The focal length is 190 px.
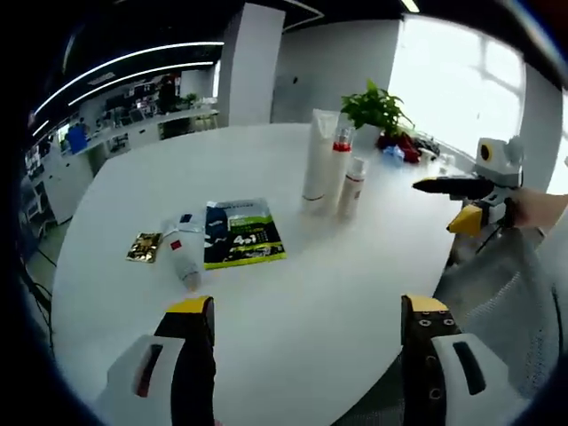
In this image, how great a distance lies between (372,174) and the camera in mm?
583

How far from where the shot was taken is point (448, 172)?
0.955m

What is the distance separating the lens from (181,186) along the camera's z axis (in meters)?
0.376

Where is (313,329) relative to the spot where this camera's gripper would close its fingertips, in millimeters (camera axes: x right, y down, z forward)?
(14, 72, 57)

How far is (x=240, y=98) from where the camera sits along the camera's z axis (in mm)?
2147

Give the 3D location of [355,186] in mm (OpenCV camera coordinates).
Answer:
(91, -55, 314)

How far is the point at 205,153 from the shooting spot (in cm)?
56.0

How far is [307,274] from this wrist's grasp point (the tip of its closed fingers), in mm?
121

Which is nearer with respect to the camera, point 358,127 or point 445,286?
point 445,286

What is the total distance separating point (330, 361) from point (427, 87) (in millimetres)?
2543

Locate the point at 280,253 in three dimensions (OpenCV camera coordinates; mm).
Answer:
(-32, 50, 265)

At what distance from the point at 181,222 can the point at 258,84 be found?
9.013 feet

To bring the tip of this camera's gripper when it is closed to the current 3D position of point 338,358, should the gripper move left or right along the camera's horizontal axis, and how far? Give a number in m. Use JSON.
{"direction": "right", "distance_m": 0.040}

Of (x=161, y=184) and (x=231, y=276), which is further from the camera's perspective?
(x=161, y=184)

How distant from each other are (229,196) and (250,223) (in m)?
0.104

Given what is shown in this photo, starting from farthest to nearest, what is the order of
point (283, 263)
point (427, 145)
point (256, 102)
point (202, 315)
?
point (256, 102)
point (427, 145)
point (283, 263)
point (202, 315)

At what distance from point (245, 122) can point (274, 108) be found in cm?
97.8

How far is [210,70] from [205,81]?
39.6 cm

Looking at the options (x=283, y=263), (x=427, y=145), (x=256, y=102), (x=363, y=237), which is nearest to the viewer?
(x=283, y=263)

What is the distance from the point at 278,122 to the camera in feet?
10.476

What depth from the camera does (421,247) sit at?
0.316 metres

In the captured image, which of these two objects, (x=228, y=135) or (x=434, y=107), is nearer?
(x=228, y=135)

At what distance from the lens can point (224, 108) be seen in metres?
2.219

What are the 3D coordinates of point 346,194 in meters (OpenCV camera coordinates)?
(0.078, -0.042, 0.329)

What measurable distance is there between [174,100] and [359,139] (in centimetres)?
374.0

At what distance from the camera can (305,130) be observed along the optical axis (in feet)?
3.465

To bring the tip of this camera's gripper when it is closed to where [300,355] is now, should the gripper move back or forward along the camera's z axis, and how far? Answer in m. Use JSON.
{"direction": "forward", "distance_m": 0.030}
